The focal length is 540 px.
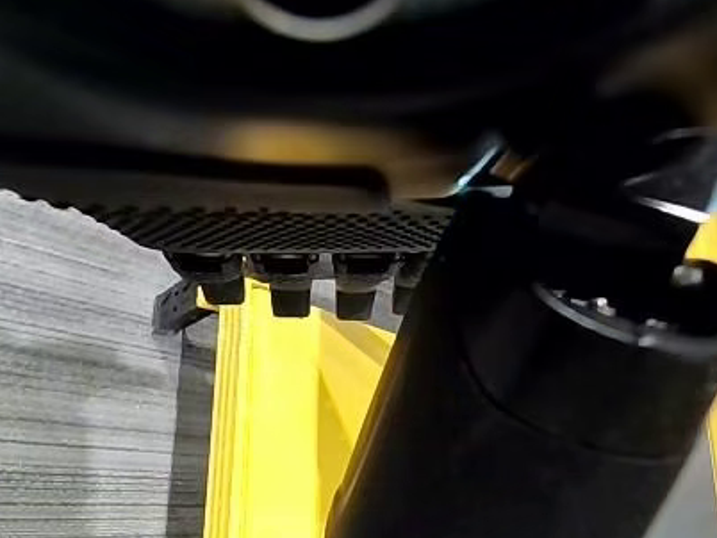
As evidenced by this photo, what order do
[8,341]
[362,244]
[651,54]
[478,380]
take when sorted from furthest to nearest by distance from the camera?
[8,341]
[362,244]
[478,380]
[651,54]

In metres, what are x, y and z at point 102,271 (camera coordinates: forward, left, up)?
(0.639, 0.307, -0.004)

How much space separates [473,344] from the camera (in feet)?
0.257

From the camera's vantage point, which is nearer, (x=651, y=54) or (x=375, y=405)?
(x=651, y=54)

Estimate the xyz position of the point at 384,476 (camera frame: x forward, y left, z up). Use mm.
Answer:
(90, -5, -36)

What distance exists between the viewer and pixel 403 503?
3.45 inches

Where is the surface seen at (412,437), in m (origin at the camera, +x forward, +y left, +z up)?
(0.086, -0.009, -0.028)

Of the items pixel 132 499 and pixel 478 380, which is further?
pixel 132 499

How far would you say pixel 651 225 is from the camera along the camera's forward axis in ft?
0.231

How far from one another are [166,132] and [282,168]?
0.014 m

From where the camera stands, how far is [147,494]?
59.2cm

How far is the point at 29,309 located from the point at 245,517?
0.336 metres

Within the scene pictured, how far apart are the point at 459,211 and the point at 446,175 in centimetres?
1.2

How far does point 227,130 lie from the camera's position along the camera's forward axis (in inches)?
2.47

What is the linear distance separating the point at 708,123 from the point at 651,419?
3.9 cm

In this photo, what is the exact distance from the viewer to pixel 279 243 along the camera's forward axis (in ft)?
0.333

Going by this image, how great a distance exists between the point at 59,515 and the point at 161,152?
61.4 centimetres

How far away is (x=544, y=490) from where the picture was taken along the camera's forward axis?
0.261 feet

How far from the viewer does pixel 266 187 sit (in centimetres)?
7.1

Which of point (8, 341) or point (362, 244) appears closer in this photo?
point (362, 244)

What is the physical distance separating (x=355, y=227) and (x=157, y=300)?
24.91 inches

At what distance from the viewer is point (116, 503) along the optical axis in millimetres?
568

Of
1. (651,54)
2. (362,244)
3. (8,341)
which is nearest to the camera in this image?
(651,54)
